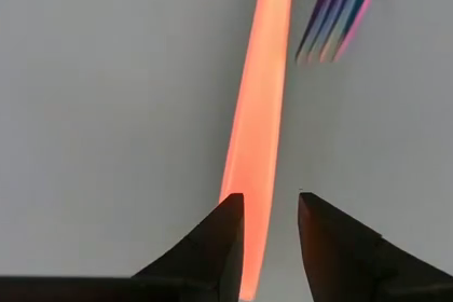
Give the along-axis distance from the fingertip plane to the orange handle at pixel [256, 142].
25mm from the fingertips.
